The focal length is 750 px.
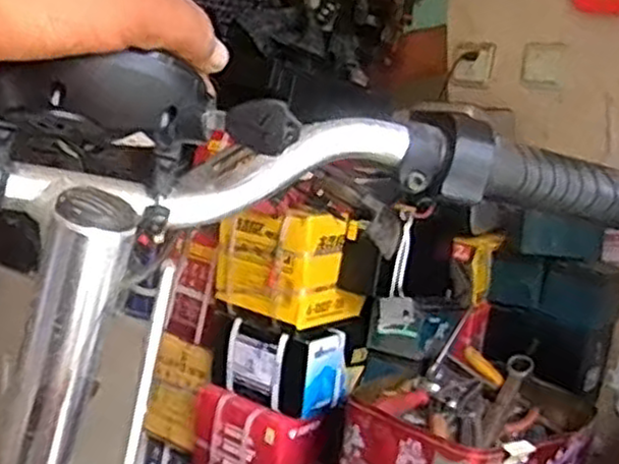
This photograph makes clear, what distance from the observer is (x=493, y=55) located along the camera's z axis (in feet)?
5.285

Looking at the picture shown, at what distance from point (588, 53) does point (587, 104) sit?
0.101 m

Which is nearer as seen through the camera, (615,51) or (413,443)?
(413,443)

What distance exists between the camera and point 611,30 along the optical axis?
146.5 centimetres

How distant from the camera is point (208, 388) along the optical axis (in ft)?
4.300

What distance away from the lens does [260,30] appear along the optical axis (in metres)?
1.798

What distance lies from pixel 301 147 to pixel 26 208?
13.8 centimetres

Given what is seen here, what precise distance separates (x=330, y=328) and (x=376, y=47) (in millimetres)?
788

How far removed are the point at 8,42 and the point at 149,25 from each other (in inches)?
2.05

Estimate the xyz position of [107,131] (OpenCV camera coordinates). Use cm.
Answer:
(-8.8, -4.4, 33.1)

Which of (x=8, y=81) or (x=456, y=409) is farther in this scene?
(x=456, y=409)

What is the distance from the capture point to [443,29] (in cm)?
166.3

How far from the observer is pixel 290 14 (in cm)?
178.0

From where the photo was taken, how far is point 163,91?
323mm

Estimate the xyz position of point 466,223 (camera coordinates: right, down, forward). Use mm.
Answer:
(294, -16, 1406)

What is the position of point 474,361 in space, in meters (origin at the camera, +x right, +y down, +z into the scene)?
(0.278, 0.218, 1.263)

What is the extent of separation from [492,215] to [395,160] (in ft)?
3.633

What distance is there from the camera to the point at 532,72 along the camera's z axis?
1.566 metres

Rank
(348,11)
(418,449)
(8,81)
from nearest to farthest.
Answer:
(8,81), (418,449), (348,11)

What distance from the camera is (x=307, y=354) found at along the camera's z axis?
47.46 inches

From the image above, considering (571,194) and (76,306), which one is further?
(571,194)

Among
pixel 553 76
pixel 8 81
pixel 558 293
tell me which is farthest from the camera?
pixel 553 76

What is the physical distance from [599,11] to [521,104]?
0.760ft
